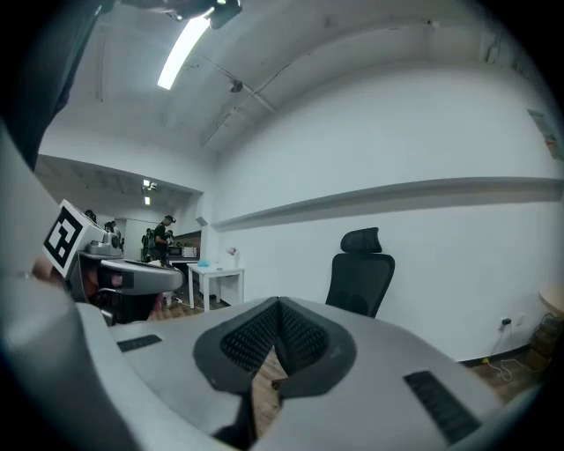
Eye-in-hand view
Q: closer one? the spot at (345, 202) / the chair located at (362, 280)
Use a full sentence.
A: Weighing the spot at (345, 202) against the chair located at (362, 280) for camera distance, the nearer is the chair located at (362, 280).
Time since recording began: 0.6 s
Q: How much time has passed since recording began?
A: 0.6 s
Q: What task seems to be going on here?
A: No clear task; the gripper is empty
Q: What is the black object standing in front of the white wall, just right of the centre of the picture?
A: An office chair with a headrest
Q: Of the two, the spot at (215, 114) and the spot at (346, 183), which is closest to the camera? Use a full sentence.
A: Of the spot at (215, 114) and the spot at (346, 183), the camera is closer to the spot at (346, 183).
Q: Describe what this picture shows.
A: A wide fisheye view past a grey gripper with black ridged fingers shows a white-walled room with a black office chair, a small white table, a person in dark clothes in the background and a black-and-white marker at the left.
